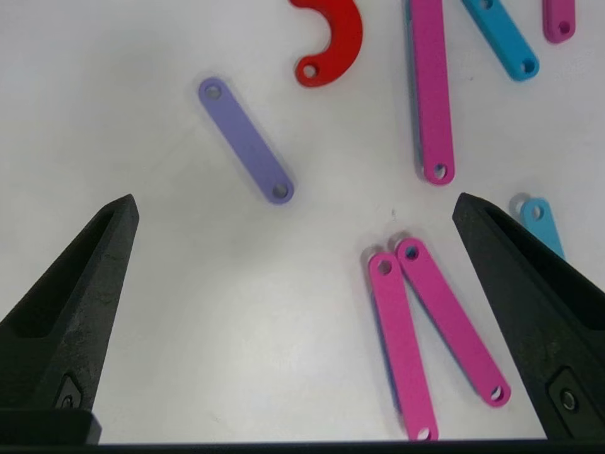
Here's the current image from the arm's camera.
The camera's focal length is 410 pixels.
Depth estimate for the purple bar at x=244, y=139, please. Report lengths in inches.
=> 9.5 inches.
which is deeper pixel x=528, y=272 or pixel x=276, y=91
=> Pixel x=276, y=91.
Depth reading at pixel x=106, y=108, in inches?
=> 9.1 inches.
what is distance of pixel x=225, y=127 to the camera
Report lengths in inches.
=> 9.4 inches.
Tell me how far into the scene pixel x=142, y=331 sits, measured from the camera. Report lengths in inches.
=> 9.3 inches.
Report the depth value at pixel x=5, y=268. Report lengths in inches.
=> 8.7 inches.
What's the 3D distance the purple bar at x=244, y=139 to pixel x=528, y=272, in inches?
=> 7.2 inches.
